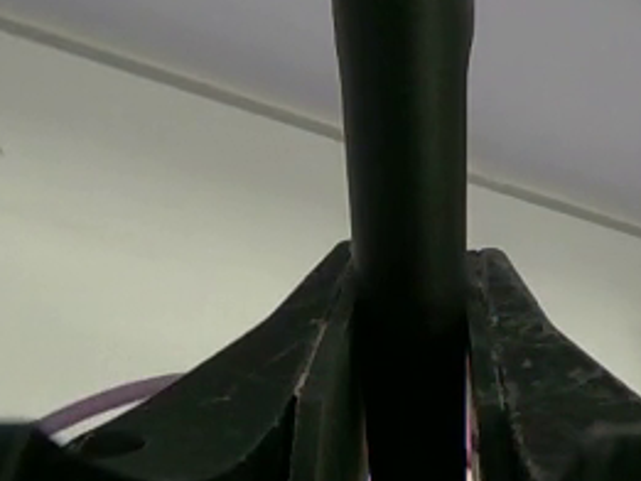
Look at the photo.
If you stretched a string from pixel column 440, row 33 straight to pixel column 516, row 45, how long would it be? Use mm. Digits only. 780
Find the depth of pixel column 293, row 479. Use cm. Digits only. 7.4
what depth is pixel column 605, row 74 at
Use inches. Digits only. 34.4
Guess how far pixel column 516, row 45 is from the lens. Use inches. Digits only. 33.6
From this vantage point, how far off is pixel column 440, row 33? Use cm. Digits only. 10.6
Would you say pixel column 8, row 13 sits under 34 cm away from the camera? No
